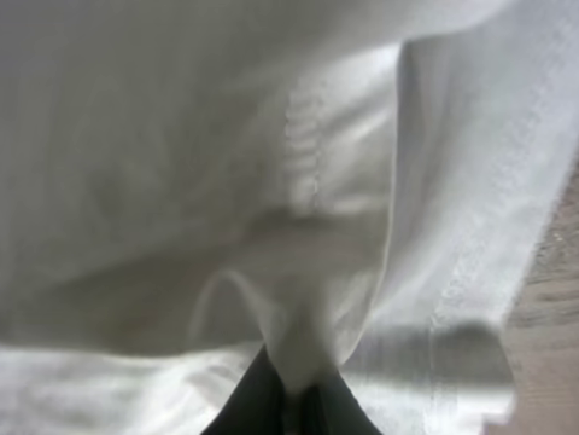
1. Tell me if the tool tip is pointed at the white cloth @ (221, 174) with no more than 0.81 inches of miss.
no
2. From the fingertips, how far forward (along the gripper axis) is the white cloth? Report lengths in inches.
0.3
